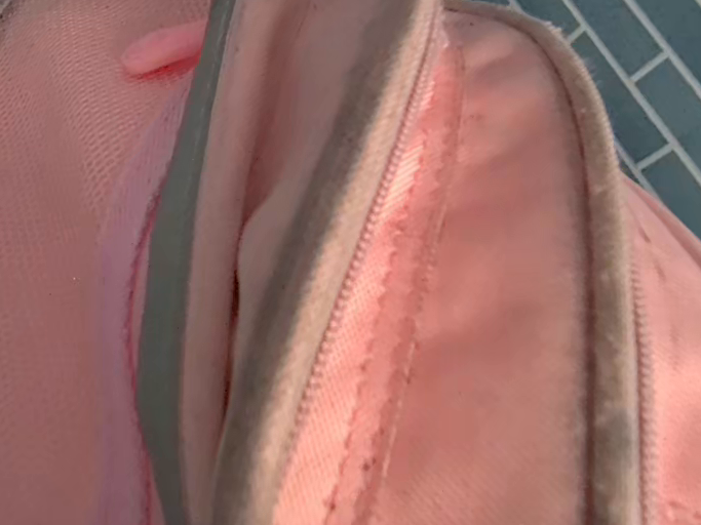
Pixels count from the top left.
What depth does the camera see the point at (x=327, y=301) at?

Around 10.3 cm.

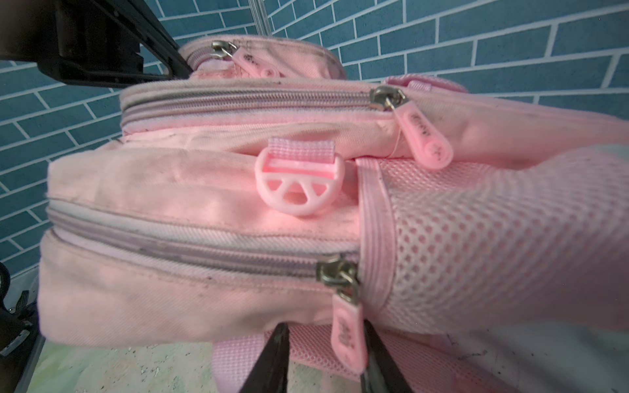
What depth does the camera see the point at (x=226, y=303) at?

Around 9.2 cm.

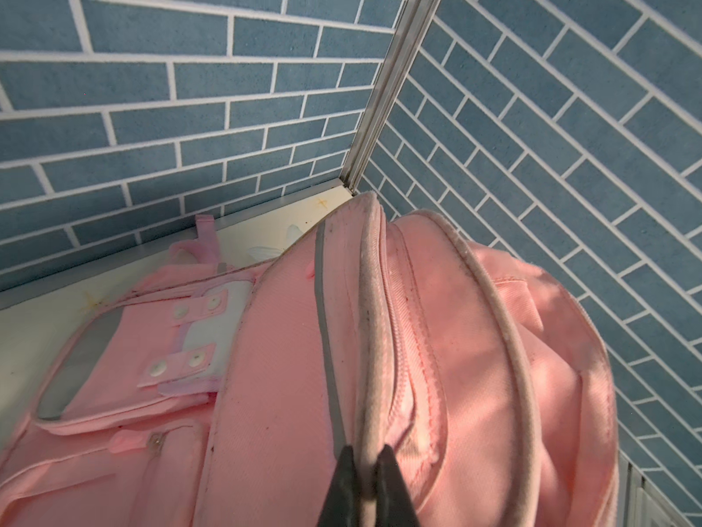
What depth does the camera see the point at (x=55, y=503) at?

Around 20.4 cm.

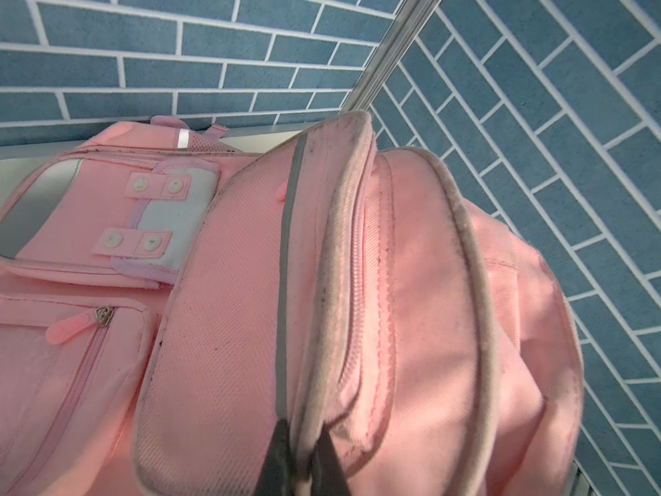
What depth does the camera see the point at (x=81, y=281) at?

Around 21.6 cm.

